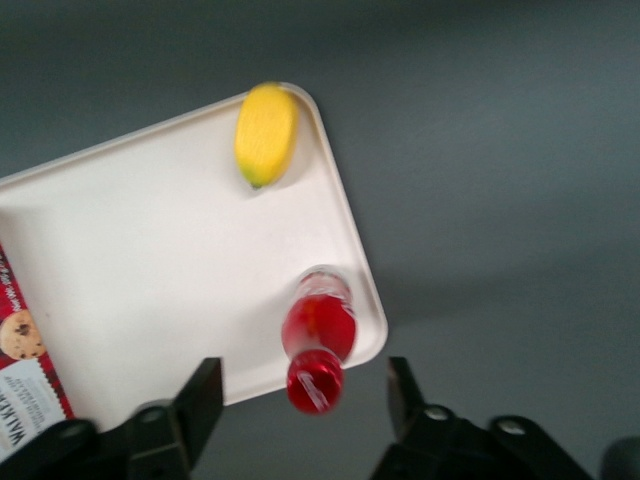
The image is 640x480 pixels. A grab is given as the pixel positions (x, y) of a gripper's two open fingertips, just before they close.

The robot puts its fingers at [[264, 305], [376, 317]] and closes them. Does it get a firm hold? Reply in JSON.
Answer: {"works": false, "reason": "misses"}

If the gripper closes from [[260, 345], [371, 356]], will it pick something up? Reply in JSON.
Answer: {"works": true}

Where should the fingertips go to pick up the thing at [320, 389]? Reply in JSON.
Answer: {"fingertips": [[271, 363], [358, 367]]}

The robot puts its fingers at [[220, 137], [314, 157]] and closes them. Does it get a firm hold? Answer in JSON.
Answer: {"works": true}

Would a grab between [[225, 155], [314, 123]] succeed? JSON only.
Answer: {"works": true}

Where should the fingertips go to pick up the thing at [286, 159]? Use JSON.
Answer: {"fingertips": [[228, 133], [308, 148]]}

